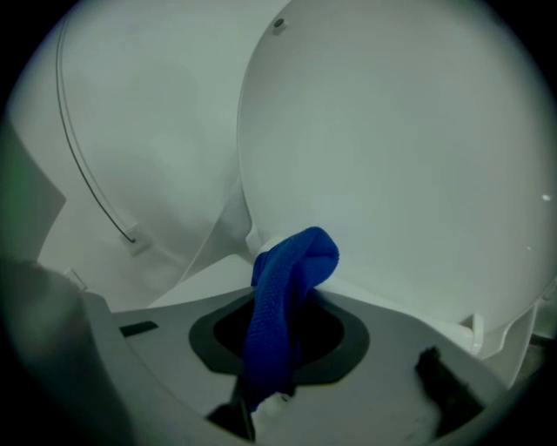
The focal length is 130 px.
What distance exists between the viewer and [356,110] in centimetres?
7.4

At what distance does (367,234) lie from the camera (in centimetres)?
9.6

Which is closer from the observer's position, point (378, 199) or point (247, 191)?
point (378, 199)

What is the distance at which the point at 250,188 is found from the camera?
0.166m

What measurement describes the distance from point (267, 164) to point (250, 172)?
0.031 m

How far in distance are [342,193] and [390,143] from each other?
0.175 feet

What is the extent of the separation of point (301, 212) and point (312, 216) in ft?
0.039

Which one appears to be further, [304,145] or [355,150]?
[304,145]

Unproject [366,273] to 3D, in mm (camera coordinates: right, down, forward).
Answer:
(81, 47, 104)

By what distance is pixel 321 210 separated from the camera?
0.384ft

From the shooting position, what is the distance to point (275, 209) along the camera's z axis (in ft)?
0.499

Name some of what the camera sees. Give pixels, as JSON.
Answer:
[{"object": "blue cloth", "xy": [282, 296]}]

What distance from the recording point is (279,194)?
14.1 cm

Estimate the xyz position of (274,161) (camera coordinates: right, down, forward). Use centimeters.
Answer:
(-0.5, -6.4, 13.1)

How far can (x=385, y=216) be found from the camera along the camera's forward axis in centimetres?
8.4

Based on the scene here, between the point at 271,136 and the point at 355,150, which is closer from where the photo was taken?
the point at 355,150

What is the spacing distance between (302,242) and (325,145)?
0.082 meters

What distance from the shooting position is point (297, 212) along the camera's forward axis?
13.5 centimetres
